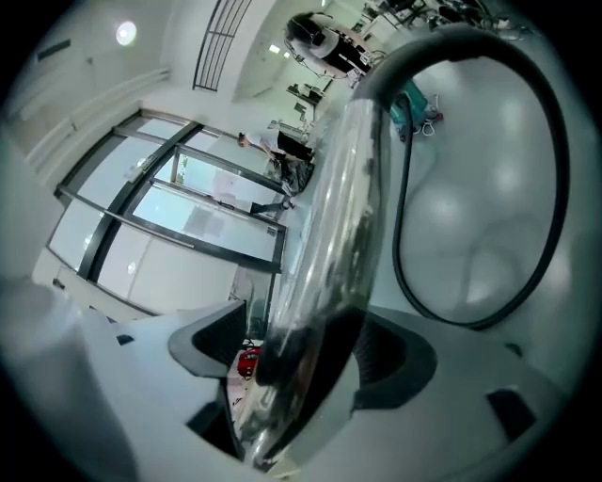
So how much further back is the point at [210, 130] than the point at [232, 225], then? 0.43 meters.
So how much further back is the point at [262, 175] than the point at [231, 183], then? 0.40 meters.
So how much further back is the point at [229, 157] than the point at [172, 213], then? 0.88 meters.
At what distance from the camera does the point at [294, 173] appear? 2.30 meters.
For the log: distance between the point at [232, 225] and the point at [262, 175]? 1.31 meters.
What distance separates the point at [210, 130] from the point at [231, 183]? 1.73 meters.
How much is the distance from the point at [172, 213] to the point at [294, 173]? 2.02 meters.
